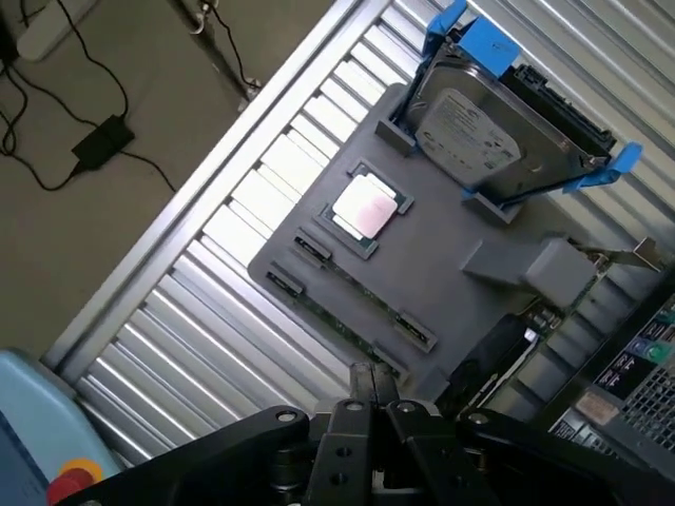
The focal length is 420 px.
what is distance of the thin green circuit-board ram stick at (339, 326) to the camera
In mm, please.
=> 350 millimetres.
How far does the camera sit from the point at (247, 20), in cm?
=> 117.4 centimetres.
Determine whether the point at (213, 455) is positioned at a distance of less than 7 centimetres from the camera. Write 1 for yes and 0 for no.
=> 0
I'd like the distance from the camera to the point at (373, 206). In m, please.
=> 0.335 metres.
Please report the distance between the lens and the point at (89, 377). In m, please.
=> 0.365 metres.
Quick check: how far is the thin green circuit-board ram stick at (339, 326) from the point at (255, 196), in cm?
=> 13.2 centimetres.
